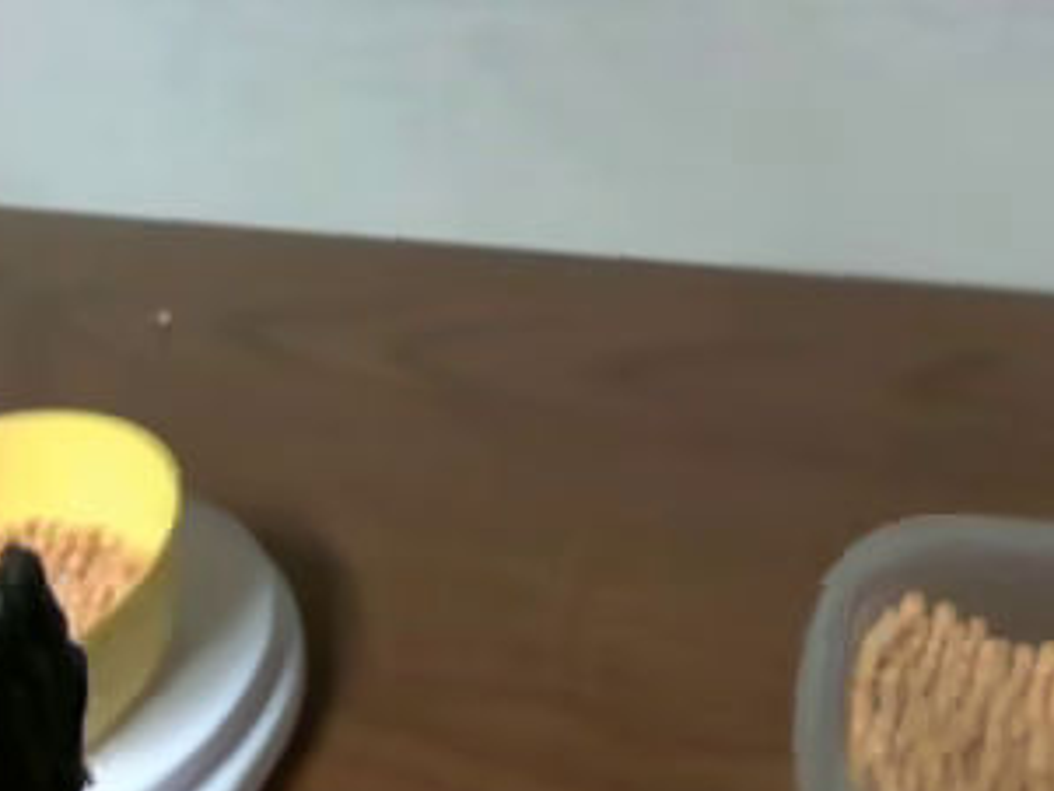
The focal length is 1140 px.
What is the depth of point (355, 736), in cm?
34.6
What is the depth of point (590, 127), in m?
0.59
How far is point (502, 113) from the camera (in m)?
0.60
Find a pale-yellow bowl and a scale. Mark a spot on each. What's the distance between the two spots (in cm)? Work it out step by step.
Pale-yellow bowl: pixel (64, 467), depth ~ 34.6 cm
Scale: pixel (187, 754), depth ~ 29.8 cm
Gap in the image plane ~ 8.7 cm
Depth gap = 34.6 - 29.8 = 4.8 cm
Distance = sqrt(gap in the image plane**2 + depth gap**2) = sqrt(8.7**2 + 4.8**2) = 9.9 cm
